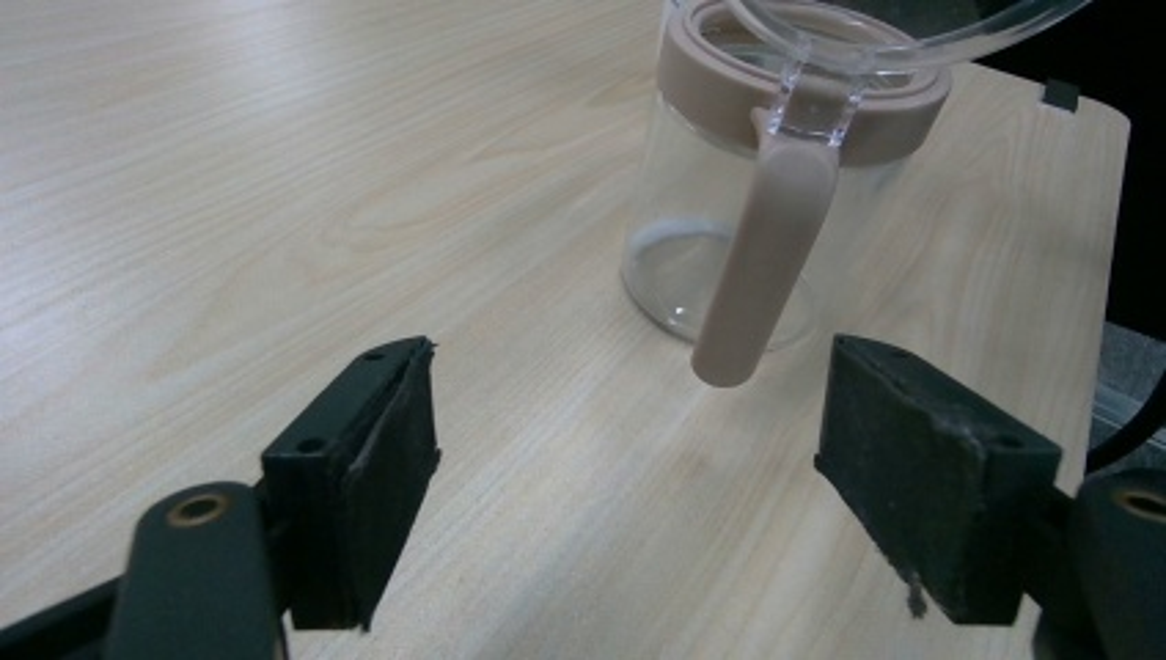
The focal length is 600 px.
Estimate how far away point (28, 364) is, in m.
0.177
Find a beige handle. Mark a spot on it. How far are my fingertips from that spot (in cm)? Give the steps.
Where the fingertips would meet: at (633, 370), depth ≈ 11.4 cm
Beige handle: at (796, 174), depth ≈ 12.9 cm
Ahead = object depth - fingertip depth = 12.9 - 11.4 = 1.5 cm
Right of the fingertips ≈ 3.7 cm
Down from the fingertips ≈ -4.1 cm
Total distance = sqrt(ahead^2 + right^2 + down^2) = sqrt(1.5^2 + 3.7^2 + (-4.1)^2) = 5.7 cm
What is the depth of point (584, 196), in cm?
26.8
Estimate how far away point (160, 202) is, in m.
0.234
